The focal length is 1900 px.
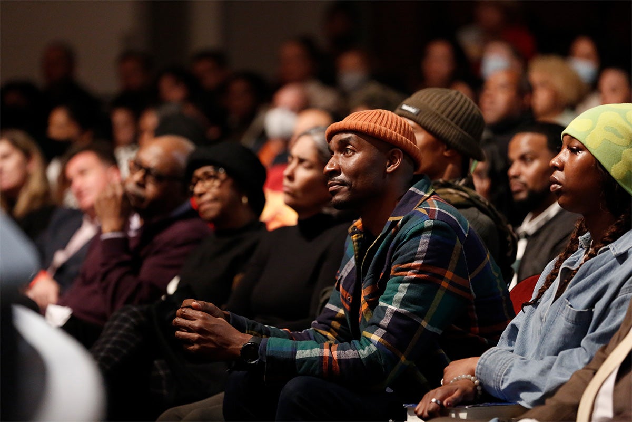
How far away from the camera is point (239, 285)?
9.41 meters

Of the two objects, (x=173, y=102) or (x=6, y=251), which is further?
(x=173, y=102)

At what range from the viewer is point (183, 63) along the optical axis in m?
23.6

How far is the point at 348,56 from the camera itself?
18547 millimetres

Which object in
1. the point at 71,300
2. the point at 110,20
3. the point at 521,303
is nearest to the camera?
the point at 521,303

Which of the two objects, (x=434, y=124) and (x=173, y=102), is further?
(x=173, y=102)

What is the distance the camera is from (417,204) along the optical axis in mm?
6887

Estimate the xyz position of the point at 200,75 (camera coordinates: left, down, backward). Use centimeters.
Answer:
(126, -147, -2077)

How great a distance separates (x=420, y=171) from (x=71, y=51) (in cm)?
1334

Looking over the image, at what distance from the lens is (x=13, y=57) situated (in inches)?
891

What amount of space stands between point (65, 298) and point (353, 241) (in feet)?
13.8

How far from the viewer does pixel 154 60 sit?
23.6 metres

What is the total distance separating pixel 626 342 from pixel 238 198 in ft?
16.9

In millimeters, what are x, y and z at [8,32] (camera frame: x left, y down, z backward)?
(3617, -2088, -22375)

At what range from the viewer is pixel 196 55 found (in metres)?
21.3

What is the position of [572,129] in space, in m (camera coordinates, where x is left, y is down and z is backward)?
(-0.84, -0.27, -6.21)

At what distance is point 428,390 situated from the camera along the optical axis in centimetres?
673

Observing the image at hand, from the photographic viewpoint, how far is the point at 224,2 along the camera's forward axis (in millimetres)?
23156

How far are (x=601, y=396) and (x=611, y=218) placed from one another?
94 centimetres

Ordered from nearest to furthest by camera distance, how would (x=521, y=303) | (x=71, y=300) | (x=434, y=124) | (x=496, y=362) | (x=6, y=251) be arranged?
(x=6, y=251)
(x=496, y=362)
(x=521, y=303)
(x=434, y=124)
(x=71, y=300)

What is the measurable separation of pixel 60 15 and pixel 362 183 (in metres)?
16.1

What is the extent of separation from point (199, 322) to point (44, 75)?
1553 cm

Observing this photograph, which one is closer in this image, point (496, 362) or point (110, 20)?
point (496, 362)
